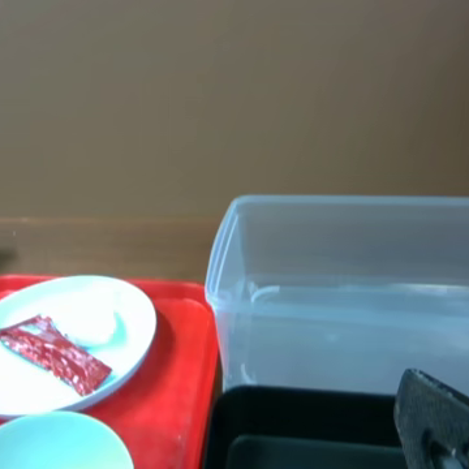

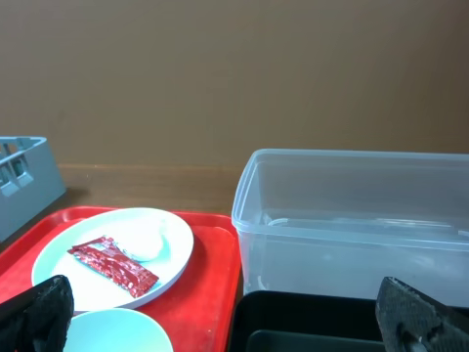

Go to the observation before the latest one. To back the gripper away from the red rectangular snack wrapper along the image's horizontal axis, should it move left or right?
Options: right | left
right
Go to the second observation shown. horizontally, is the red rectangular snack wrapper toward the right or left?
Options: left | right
left
